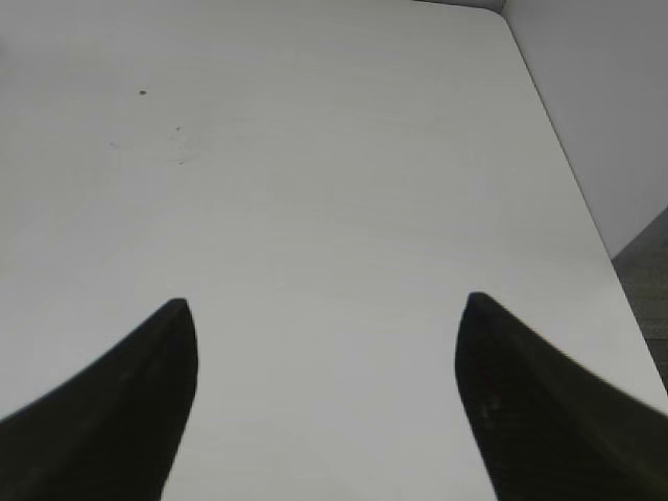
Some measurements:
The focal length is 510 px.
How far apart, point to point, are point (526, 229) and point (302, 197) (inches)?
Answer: 7.5 inches
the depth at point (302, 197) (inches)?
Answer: 16.4 inches
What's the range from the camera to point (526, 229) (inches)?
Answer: 16.9 inches
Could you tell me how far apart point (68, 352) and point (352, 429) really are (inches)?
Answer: 7.1 inches
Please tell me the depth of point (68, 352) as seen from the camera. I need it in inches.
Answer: 12.5 inches
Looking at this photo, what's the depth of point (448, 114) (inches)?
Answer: 19.9 inches
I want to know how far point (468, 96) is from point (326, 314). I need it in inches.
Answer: 11.6 inches
